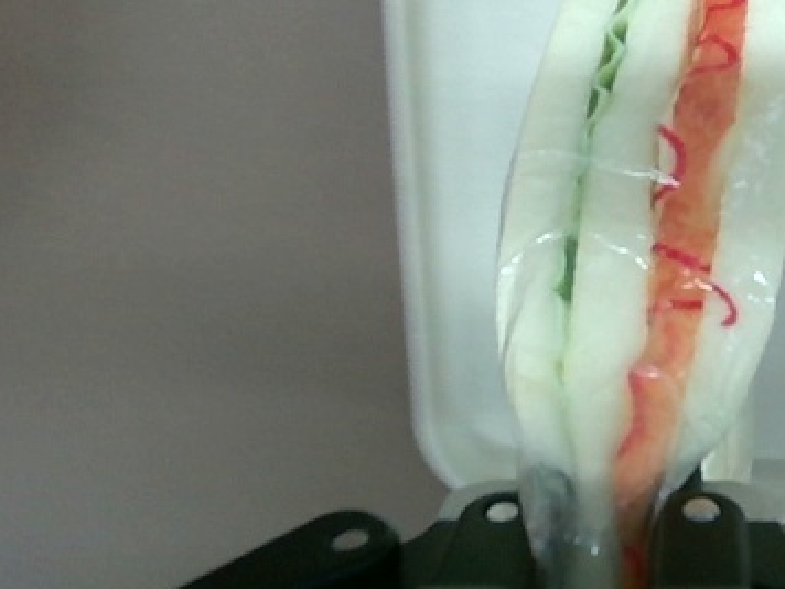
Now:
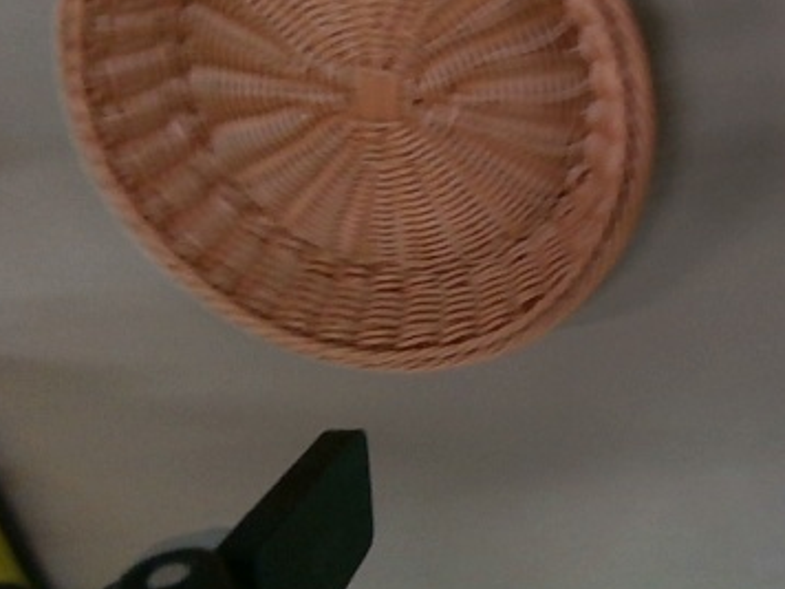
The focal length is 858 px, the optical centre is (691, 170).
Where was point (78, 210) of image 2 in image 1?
out of view
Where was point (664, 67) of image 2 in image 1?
out of view
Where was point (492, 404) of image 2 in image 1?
out of view
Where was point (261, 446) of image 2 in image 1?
out of view
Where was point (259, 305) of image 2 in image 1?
out of view
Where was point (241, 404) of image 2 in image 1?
out of view
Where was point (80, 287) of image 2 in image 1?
out of view
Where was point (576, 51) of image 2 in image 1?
out of view
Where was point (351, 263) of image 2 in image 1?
out of view
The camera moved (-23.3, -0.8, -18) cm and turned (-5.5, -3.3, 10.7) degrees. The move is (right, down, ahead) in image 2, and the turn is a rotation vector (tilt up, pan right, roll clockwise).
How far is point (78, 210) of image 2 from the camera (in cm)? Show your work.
Match in image 1: out of view, so can't triangulate
Depth by eye ≈ 50.4 cm
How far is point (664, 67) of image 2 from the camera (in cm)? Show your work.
Match in image 1: out of view, so can't triangulate
Depth by eye ≈ 45.4 cm
